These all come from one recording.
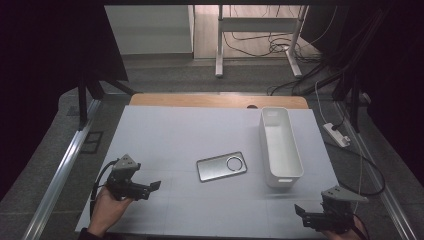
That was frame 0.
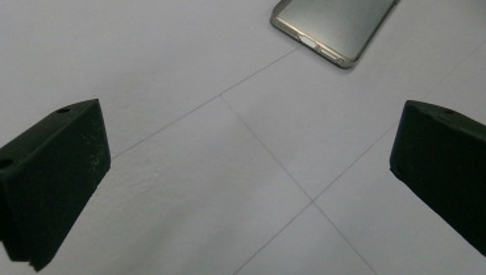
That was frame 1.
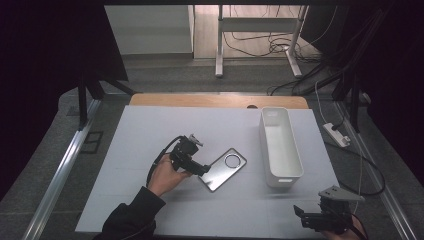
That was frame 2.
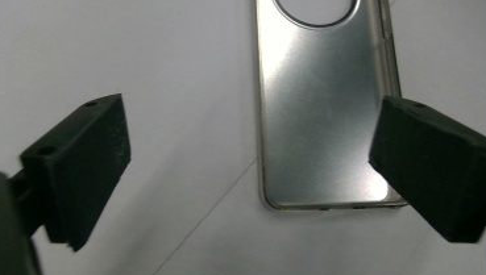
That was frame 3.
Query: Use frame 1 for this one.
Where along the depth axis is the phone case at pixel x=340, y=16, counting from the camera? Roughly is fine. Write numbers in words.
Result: Two hundred fifty-two millimetres
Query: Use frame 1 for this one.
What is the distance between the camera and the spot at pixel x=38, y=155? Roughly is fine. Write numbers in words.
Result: Fifty-nine millimetres
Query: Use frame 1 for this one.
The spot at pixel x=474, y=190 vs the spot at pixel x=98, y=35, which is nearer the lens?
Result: The spot at pixel x=474, y=190
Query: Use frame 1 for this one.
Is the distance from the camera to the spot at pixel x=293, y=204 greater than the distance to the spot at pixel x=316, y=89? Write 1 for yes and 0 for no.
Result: 0
